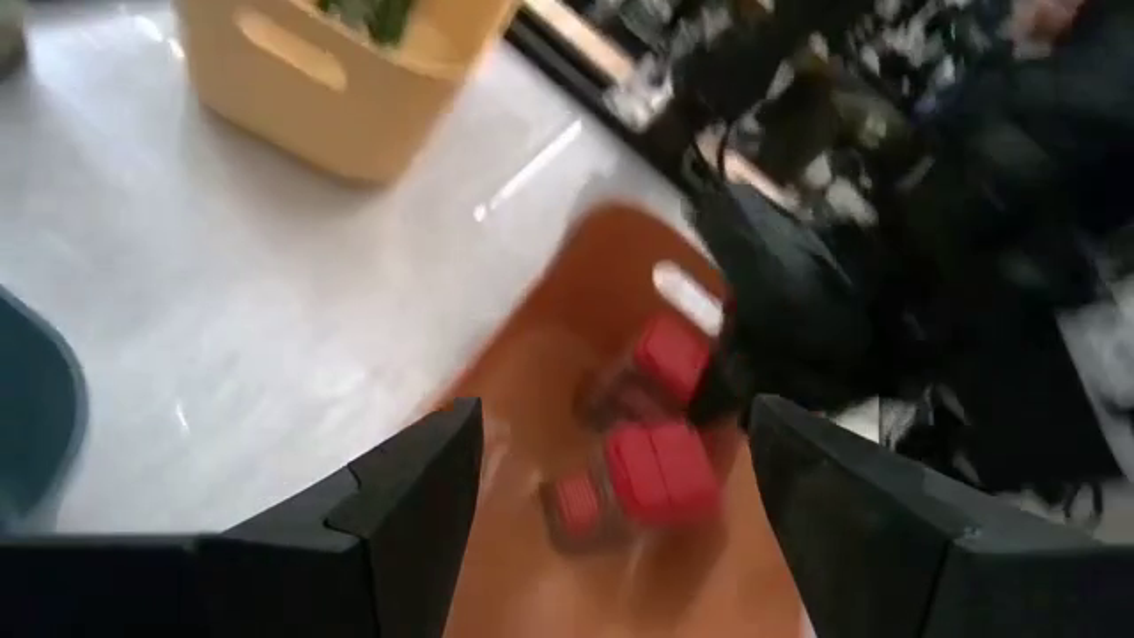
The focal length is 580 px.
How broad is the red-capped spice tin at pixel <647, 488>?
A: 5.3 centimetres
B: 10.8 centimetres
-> A
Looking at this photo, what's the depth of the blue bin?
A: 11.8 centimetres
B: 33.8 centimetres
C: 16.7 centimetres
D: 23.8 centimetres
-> C
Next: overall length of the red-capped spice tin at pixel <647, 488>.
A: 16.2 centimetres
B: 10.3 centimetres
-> B
